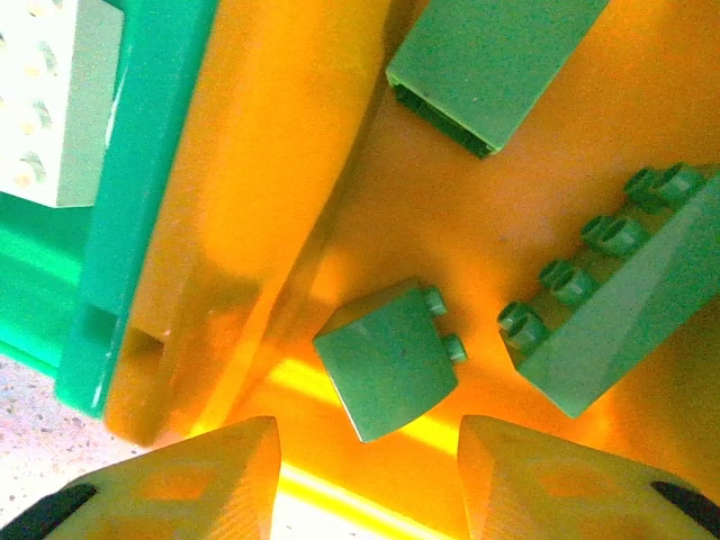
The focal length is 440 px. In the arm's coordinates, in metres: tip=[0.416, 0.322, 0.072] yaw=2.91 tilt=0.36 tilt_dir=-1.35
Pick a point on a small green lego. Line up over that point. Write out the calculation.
Small green lego: at (388, 358)
Going straight down, the gripper lands at: (380, 397)
Offset right in the picture ≈ 0.002 m
Offset up in the picture ≈ 0.010 m
Picture right, in the arm's axes = (cos(yaw), sin(yaw)) = (cos(2.91), sin(2.91)) = (-0.973, 0.230)
Picture up, in the arm's axes = (-sin(yaw), cos(yaw)) = (-0.230, -0.973)
Move = offset right × picture right + offset up × picture up = 0.002 × (-0.973, 0.230) + 0.010 × (-0.230, -0.973) = (-0.004, -0.009) m
Goal = tip + move = (0.416, 0.322) + (-0.004, -0.009) = (0.412, 0.313) m
Length of the move = √((-0.004)² + (-0.009)²) = 0.010 m
Already lined up (within 0.02 m)? 0.010 < 0.02, so yes
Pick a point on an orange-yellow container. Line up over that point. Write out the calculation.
Orange-yellow container: at (281, 135)
Going straight down, the gripper lands at: (380, 397)
Offset right in the picture ≈ -0.013 m
Offset up in the picture ≈ 0.061 m
Picture right, in the arm's axes = (cos(yaw), sin(yaw)) = (cos(2.91), sin(2.91)) = (-0.973, 0.230)
Picture up, in the arm's axes = (-sin(yaw), cos(yaw)) = (-0.230, -0.973)
Move = offset right × picture right + offset up × picture up = -0.013 × (-0.973, 0.230) + 0.061 × (-0.230, -0.973) = (-0.001, -0.062) m
Goal = tip + move = (0.416, 0.322) + (-0.001, -0.062) = (0.415, 0.260) m
Length of the move = √((-0.001)² + (-0.062)²) = 0.062 m
Already lined up (within 0.02 m)? 0.062 ≥ 0.02, so no
